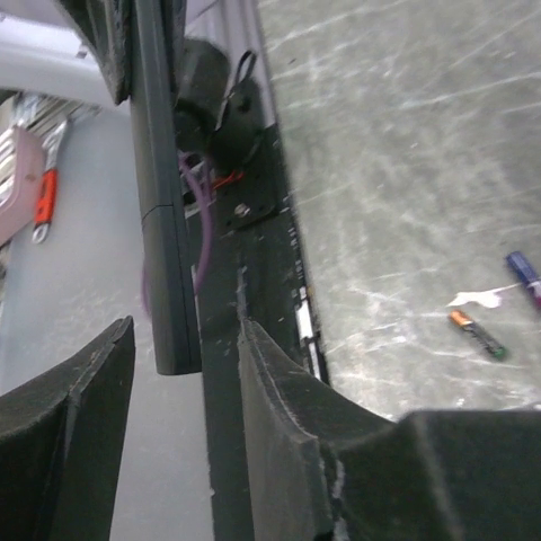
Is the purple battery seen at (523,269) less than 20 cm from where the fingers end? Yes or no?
no
